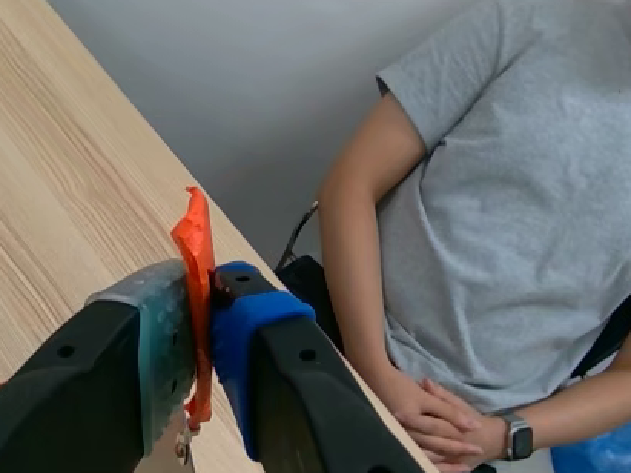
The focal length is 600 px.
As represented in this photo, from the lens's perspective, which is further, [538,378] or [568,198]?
[538,378]

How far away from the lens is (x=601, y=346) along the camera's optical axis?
91.3cm

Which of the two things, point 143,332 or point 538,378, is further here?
point 538,378

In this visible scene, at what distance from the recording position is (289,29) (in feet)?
2.98

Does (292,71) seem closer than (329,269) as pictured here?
No

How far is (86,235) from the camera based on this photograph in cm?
50.0

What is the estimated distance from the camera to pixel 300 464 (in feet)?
0.25

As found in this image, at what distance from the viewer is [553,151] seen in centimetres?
77.1

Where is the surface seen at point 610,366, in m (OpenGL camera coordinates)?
(0.433, -0.192, -0.912)

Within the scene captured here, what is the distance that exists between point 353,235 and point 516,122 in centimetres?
24.6

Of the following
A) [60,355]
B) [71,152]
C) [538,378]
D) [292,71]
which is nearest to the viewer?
[60,355]

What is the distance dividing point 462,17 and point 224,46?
0.34 m

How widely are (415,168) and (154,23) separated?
17.01 inches

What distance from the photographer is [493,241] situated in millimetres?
785

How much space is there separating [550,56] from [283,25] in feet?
1.21

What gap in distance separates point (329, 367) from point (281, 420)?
0.01 metres

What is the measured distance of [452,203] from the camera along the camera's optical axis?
2.649 feet

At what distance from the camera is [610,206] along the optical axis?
77.1 cm

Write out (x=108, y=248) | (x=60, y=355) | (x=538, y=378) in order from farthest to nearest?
(x=538, y=378)
(x=108, y=248)
(x=60, y=355)

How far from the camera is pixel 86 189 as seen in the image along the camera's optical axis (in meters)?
0.53

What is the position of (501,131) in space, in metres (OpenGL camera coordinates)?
(0.232, 0.131, -0.786)

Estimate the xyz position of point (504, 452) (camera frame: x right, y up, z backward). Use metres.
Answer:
(0.241, -0.276, -0.773)

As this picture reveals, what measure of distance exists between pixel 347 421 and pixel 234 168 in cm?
103.6
